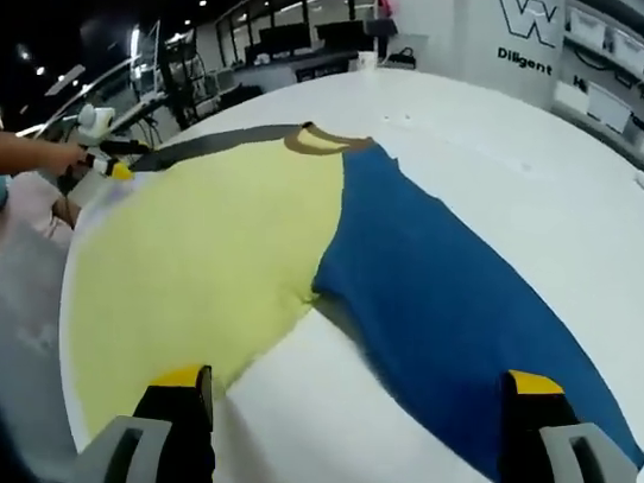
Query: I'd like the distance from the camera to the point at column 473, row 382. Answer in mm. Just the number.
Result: 101
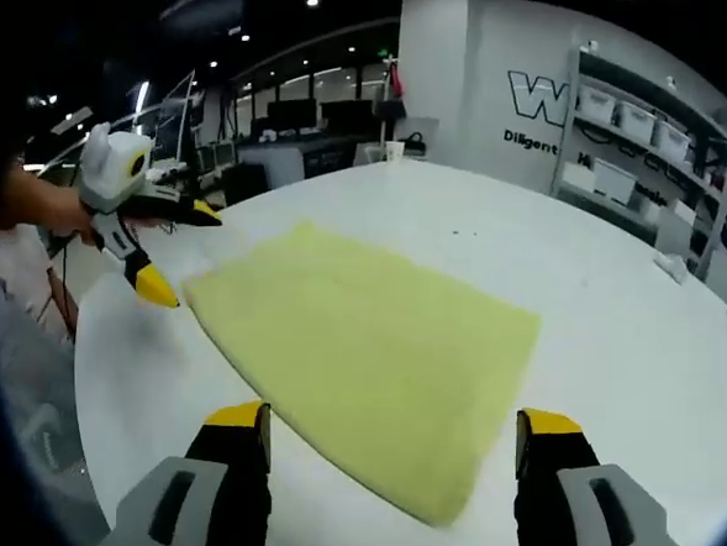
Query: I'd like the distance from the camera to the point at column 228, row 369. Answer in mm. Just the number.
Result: 196
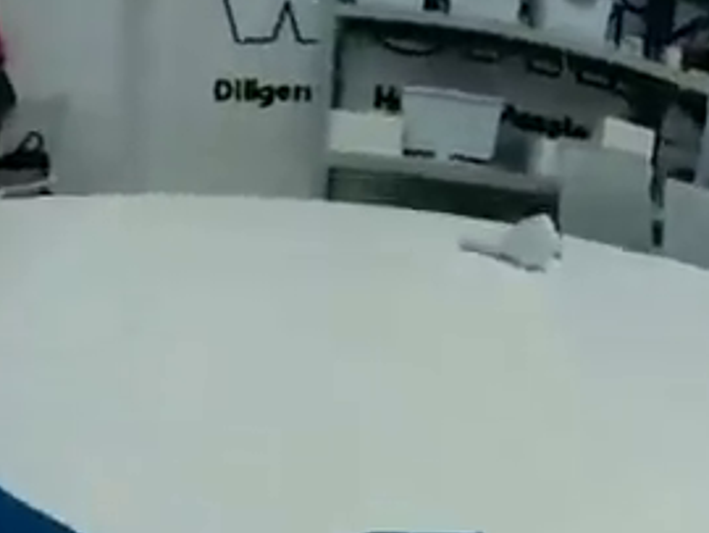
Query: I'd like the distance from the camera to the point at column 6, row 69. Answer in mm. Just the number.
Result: 2160
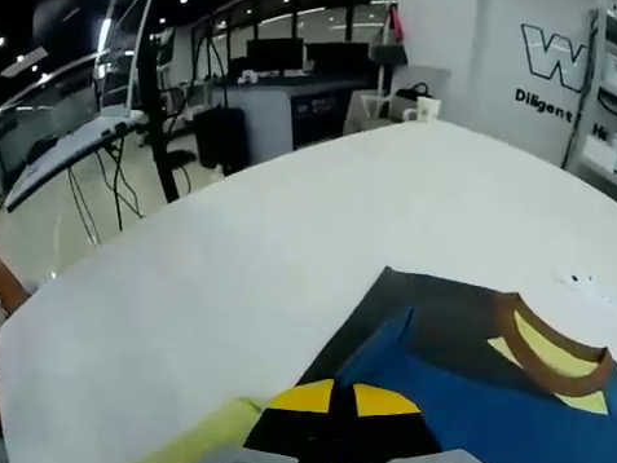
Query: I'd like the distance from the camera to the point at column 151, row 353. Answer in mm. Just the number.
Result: 170
